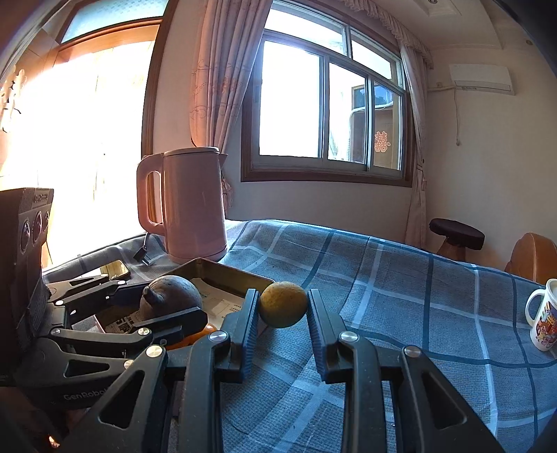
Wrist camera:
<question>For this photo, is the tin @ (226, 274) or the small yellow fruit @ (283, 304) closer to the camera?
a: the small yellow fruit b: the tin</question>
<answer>a</answer>
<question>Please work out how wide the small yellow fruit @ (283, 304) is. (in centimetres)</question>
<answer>2.6 centimeters.</answer>
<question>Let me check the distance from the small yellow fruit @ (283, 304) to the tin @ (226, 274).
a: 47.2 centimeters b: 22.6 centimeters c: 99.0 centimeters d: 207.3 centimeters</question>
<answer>b</answer>
